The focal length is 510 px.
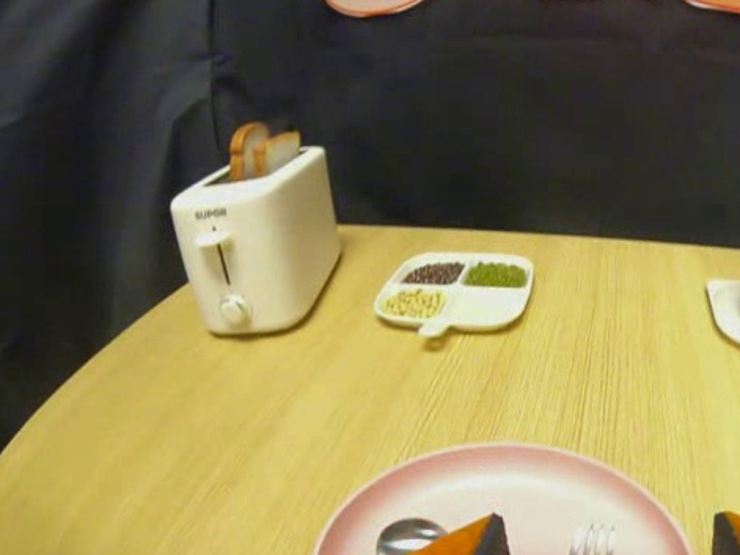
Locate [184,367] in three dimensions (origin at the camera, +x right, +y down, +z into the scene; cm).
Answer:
(-19.5, 9.1, 48.8)

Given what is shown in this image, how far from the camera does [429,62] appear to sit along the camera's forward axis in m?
0.716

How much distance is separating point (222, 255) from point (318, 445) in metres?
0.220

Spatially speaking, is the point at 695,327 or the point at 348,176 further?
the point at 348,176

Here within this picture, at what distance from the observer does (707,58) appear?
51.4cm

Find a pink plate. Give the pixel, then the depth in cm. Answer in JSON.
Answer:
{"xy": [520, 489], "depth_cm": 27.3}

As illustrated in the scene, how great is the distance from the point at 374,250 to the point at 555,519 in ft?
1.593

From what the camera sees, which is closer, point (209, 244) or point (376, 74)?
point (209, 244)

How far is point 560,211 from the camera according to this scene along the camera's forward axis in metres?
0.715

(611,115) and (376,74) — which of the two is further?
(376,74)

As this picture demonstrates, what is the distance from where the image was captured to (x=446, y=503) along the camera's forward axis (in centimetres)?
27.6

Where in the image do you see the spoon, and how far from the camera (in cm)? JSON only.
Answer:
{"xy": [406, 540], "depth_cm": 24.8}

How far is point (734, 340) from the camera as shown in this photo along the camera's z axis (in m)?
0.369

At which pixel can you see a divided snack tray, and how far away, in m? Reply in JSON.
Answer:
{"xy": [457, 293], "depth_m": 0.505}

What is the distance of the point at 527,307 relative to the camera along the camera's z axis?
491mm

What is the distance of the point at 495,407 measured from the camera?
1.185 feet

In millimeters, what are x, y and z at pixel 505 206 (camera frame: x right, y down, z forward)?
(200, -124, 757)

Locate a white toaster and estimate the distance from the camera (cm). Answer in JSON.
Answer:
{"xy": [256, 241], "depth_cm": 47.1}

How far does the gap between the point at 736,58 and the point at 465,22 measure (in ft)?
1.256

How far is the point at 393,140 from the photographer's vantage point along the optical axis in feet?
2.631

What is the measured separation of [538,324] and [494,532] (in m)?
0.356
